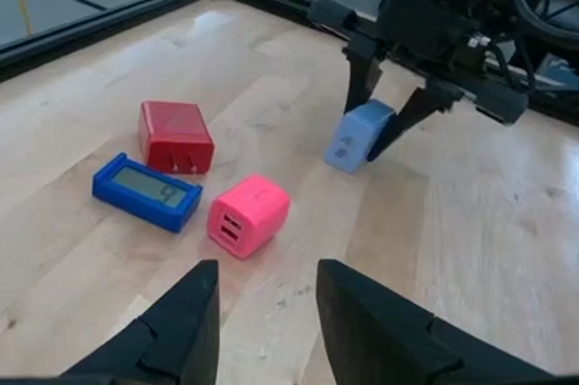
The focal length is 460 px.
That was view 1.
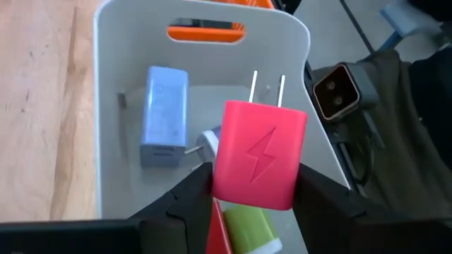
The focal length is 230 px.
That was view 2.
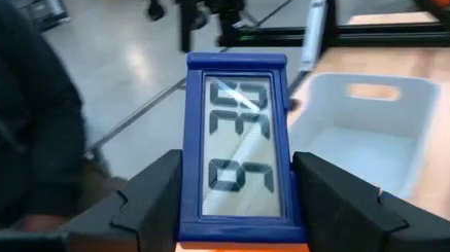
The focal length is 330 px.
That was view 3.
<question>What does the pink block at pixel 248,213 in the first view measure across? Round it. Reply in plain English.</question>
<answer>It measures about 5 cm.</answer>
